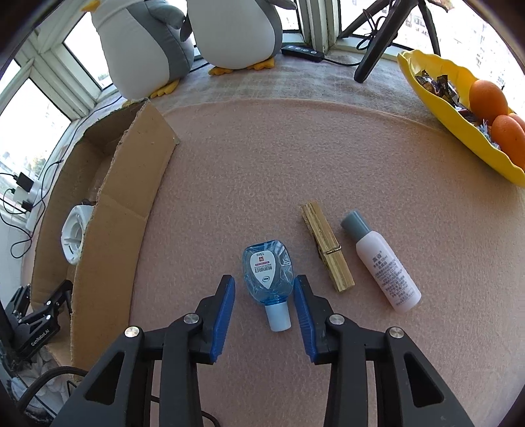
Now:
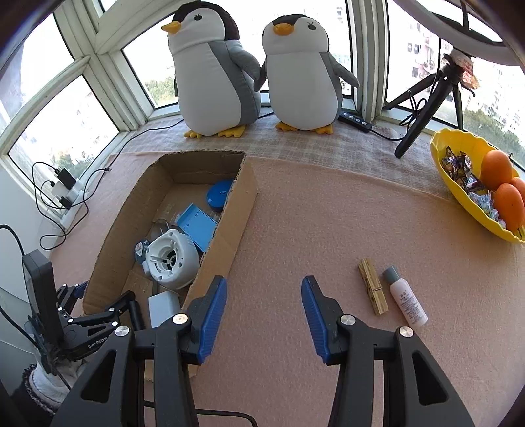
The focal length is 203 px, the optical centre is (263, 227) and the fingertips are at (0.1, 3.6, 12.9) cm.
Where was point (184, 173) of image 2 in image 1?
[110, 142]
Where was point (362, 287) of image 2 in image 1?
[310, 249]
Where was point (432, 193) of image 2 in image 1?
[410, 119]
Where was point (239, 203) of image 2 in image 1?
[137, 156]
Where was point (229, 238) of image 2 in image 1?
[128, 201]
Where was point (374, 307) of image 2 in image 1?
[331, 279]
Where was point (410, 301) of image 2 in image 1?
[391, 268]
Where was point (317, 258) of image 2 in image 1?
[241, 211]
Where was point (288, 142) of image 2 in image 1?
[220, 84]
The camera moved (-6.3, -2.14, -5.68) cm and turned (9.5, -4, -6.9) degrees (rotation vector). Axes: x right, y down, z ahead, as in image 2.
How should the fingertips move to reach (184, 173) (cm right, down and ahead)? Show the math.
Match in image 1: (110, 142)
Lens distortion: too large to triangulate
Depth by eye ≈ 29.5 cm
Right of the camera ≈ -12.5 cm
Down from the camera ≈ -8.6 cm
Offset = (right, down, depth) - fingertips = (-12.5, -8.6, 29.5) - (0.1, 3.6, 12.9) = (-12.6, -12.2, 16.6) cm
Between the fingers? no
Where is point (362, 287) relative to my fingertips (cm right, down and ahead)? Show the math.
Match in image 1: (310, 249)
Lens distortion: too large to triangulate
Depth by eye ≈ 18.1 cm
Right of the camera ≈ 10.0 cm
Down from the camera ≈ 6.1 cm
Offset = (right, down, depth) - fingertips = (10.0, 6.1, 18.1) - (0.1, 3.6, 12.9) = (9.9, 2.5, 5.2) cm
Between the fingers? no
